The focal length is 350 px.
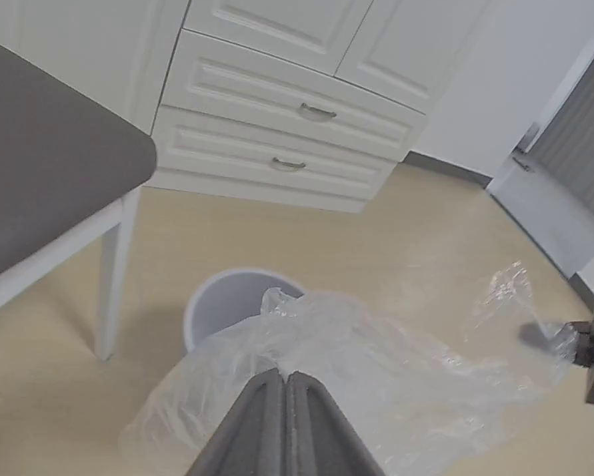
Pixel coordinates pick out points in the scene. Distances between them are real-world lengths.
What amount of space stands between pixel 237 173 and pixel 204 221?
0.170 meters

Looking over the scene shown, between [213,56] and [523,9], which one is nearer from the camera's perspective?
[213,56]

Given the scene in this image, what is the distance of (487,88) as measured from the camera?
5.598 ft

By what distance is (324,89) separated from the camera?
2.730ft

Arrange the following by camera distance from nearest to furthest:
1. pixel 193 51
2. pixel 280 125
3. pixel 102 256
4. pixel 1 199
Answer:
pixel 1 199
pixel 102 256
pixel 193 51
pixel 280 125

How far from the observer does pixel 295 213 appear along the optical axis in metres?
1.115

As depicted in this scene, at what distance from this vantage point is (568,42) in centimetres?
162.1

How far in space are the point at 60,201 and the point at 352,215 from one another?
1121 millimetres

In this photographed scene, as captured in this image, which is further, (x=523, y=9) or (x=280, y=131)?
(x=523, y=9)

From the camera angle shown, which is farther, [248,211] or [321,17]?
[248,211]

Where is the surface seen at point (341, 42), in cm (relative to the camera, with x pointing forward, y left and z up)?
(75.3, -11.3, 46.9)

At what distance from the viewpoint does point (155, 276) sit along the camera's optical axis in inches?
28.14

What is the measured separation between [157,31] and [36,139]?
1.651 feet

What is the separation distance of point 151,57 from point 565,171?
6.895m

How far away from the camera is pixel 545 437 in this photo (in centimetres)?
85.6

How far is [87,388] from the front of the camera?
493mm

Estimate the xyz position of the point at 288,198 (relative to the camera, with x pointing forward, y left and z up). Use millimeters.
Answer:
(1102, 28, 125)

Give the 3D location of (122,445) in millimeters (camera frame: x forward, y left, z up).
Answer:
(463, 266, -330)

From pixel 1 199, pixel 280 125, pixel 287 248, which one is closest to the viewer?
pixel 1 199

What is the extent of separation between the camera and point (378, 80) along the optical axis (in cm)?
86.9

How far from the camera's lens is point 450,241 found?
1.499 m

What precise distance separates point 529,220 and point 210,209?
99.37 inches

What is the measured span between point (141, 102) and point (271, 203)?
51.7 centimetres
